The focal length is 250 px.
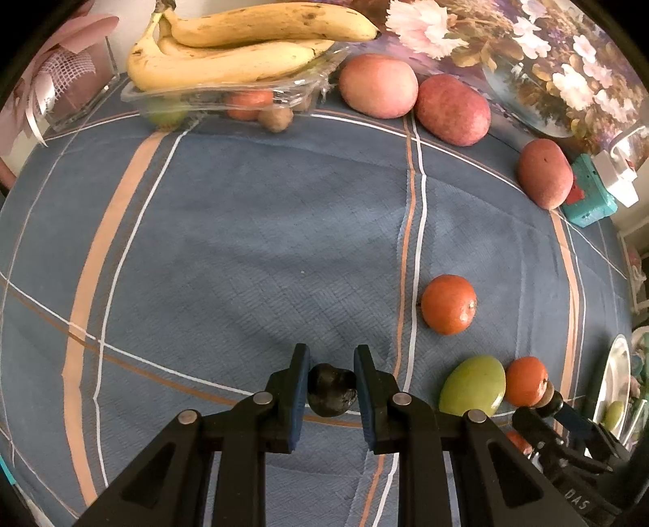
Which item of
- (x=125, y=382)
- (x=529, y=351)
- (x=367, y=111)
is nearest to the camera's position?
(x=125, y=382)

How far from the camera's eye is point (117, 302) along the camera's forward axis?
123 millimetres

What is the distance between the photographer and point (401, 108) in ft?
0.58

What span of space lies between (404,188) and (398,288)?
0.252 feet

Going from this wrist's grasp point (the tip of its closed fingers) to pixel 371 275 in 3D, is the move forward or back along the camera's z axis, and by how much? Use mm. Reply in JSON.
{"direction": "forward", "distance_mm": 20}

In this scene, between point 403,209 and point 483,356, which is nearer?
point 483,356

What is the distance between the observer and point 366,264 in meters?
0.15

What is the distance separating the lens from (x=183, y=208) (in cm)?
14.6

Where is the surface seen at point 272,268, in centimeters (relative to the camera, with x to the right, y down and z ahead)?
(-3.2, -0.9, 14.3)

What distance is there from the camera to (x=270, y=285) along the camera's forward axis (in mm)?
141

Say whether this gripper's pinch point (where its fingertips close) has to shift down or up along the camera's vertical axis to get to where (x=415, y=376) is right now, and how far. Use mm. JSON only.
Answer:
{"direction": "down", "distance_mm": 21}

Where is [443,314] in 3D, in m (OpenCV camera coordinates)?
(0.065, 0.017, 0.129)

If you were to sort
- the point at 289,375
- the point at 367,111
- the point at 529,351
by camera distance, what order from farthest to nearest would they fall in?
the point at 367,111, the point at 529,351, the point at 289,375

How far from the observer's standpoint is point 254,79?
127mm

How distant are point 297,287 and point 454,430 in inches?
4.28

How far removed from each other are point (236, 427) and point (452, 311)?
120 millimetres

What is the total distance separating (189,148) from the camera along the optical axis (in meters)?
0.16

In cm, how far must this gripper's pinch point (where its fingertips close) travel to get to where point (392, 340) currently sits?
4.0

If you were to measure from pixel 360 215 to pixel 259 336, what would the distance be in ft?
0.32

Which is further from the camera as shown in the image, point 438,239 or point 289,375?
point 438,239

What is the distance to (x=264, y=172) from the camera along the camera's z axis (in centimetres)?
15.9

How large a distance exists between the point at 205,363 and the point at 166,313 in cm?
3.9

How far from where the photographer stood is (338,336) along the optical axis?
0.14 metres

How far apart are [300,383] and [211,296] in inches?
3.17

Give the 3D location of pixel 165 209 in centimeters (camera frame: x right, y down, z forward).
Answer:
(-11.5, -5.3, 14.4)

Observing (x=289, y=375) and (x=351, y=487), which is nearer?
(x=289, y=375)

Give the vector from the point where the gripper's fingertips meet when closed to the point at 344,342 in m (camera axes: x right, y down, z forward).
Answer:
(0.009, -0.002, 0.008)
